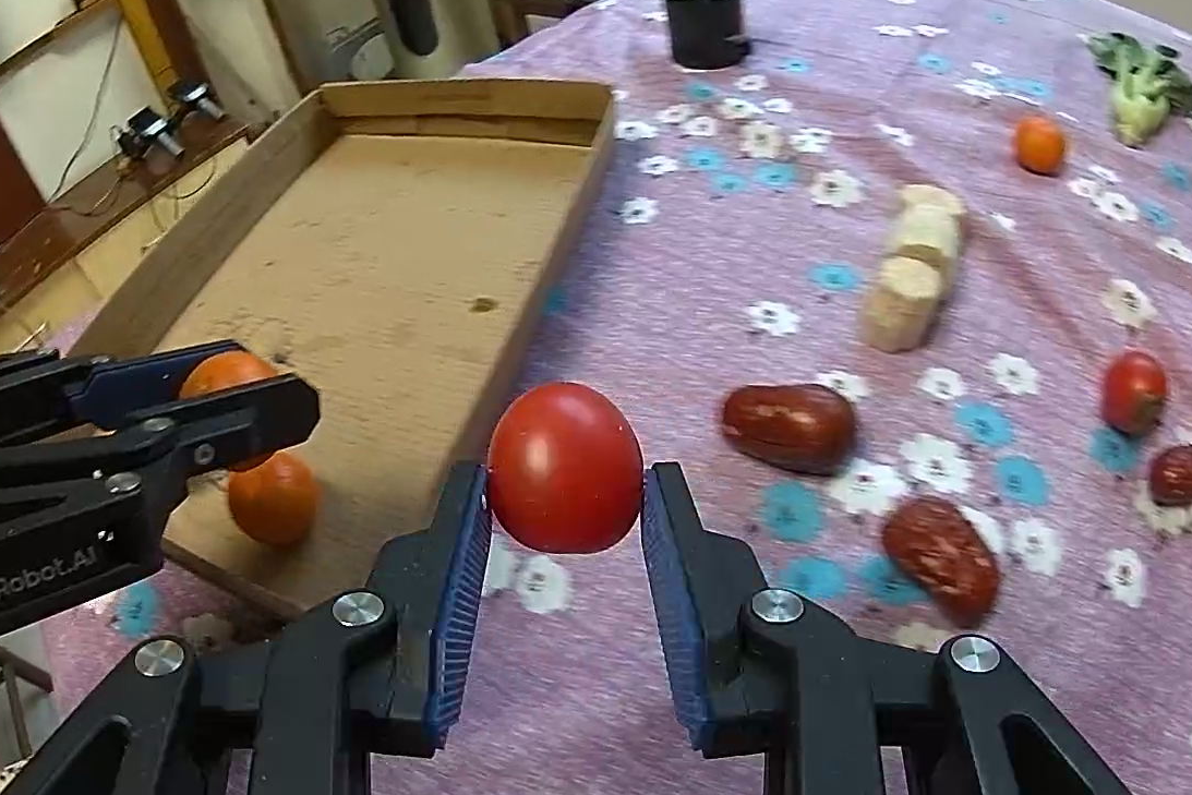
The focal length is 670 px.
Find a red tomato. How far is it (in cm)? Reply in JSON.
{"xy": [564, 455], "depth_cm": 11.5}
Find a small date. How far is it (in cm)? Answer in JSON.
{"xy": [934, 544], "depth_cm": 16.2}
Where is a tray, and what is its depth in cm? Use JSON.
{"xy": [388, 243], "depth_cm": 33.5}
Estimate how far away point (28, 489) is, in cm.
9.1
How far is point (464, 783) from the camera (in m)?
0.153
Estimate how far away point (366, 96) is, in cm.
40.5
